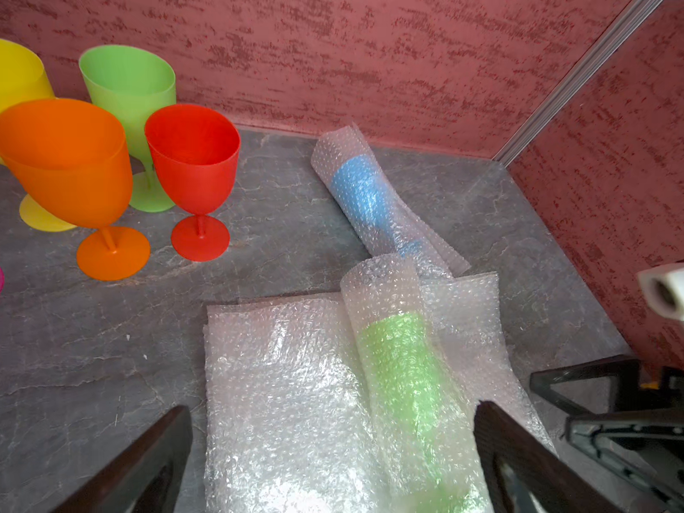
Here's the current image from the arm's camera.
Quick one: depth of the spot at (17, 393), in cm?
25.7 centimeters or so.
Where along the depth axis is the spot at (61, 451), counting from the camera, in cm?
Around 24.9 centimeters.
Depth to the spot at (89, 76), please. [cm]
Its depth is about 28.0 centimeters.
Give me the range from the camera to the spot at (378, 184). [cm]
It's roughly 46.3 centimeters from the lens.
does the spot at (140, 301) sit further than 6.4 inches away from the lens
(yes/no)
yes
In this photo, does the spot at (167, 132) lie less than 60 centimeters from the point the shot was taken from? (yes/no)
yes
